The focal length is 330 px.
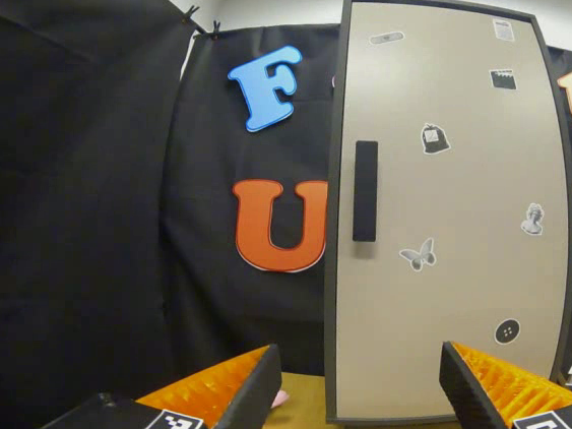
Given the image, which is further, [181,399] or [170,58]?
[170,58]

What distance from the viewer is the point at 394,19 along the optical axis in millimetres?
433

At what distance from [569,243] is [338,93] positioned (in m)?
0.43

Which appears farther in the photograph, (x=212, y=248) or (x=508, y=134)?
(x=212, y=248)

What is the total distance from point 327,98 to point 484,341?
2.830ft

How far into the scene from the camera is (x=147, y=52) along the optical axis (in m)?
0.86

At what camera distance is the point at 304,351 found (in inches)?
33.71

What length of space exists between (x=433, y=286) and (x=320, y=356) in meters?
0.58

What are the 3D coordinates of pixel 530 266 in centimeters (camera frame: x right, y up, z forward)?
(33.1, -8.8, 35.0)

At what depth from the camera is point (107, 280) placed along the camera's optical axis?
0.79 m

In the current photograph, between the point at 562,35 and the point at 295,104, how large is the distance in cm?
127.3

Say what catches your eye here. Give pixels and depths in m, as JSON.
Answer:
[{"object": "dark vertical handle", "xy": [364, 189], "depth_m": 0.410}, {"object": "tall grey cabinet", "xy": [450, 212], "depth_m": 0.388}]

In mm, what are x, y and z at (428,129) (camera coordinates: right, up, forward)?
(192, 135, 404)

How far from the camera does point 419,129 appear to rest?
16.04 inches

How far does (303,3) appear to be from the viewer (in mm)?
1245

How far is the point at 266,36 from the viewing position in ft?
3.30

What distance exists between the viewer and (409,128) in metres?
0.41
